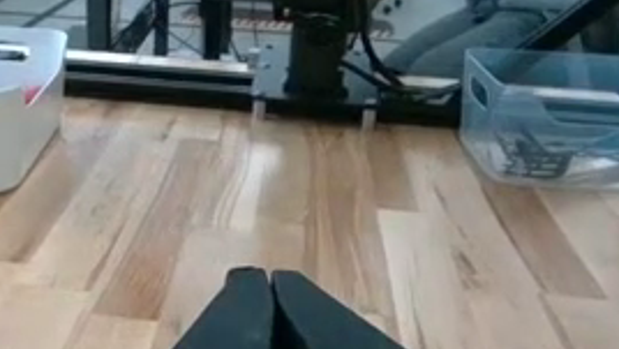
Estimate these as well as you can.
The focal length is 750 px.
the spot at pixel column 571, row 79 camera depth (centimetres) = 75.5
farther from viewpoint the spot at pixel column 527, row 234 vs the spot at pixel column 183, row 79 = spot at pixel column 183, row 79
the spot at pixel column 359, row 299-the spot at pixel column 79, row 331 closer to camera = spot at pixel column 79, row 331
